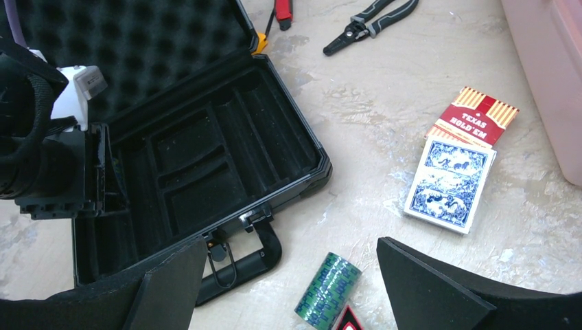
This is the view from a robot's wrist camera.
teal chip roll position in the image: (327, 289)
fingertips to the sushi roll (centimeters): not in the image
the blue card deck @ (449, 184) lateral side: right
